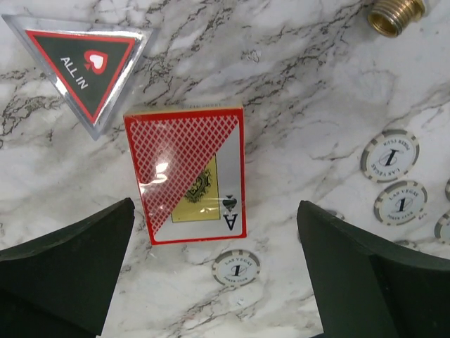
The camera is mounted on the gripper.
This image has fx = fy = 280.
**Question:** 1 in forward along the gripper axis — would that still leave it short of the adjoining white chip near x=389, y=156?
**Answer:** Yes

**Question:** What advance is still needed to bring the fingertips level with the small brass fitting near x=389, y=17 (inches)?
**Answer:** Approx. 2.4 in

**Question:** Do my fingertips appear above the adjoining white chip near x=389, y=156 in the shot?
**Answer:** No

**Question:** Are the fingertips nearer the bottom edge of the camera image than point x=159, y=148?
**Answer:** Yes

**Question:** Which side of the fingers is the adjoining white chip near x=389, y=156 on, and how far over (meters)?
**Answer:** Right by 0.120 m

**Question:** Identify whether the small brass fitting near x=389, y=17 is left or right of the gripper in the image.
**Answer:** Right

